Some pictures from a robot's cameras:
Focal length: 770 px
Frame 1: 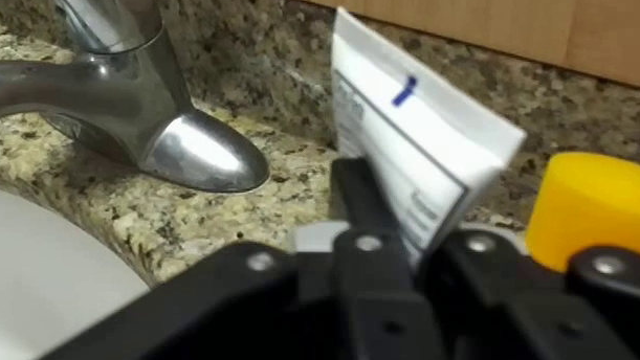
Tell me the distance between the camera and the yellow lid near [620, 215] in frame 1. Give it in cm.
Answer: 18.5 centimetres
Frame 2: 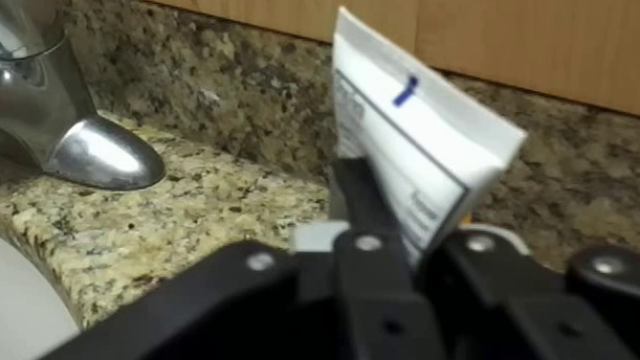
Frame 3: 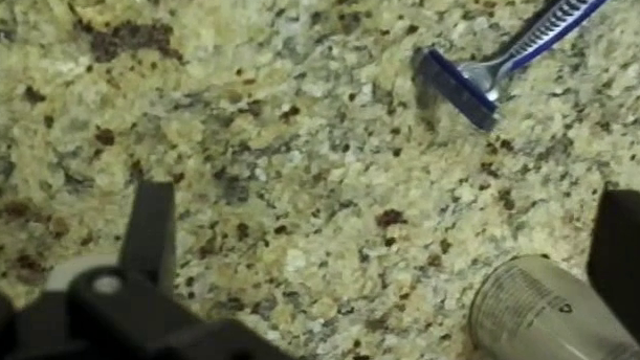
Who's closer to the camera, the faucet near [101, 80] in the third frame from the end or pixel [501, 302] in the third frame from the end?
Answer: pixel [501, 302] in the third frame from the end
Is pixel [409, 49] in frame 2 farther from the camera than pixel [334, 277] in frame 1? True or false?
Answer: true
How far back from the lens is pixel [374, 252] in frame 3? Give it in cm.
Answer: 34.3 centimetres
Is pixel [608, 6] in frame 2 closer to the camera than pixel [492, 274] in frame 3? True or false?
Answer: true
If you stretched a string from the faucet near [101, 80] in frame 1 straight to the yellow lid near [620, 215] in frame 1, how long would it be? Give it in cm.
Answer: 25.2 centimetres
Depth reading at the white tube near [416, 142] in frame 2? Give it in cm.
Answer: 14.2 centimetres
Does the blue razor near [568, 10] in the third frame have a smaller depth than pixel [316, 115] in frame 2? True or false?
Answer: true
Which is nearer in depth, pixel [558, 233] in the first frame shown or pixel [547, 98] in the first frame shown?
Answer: pixel [558, 233] in the first frame shown
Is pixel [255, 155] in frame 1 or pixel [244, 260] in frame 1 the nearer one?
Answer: pixel [244, 260] in frame 1
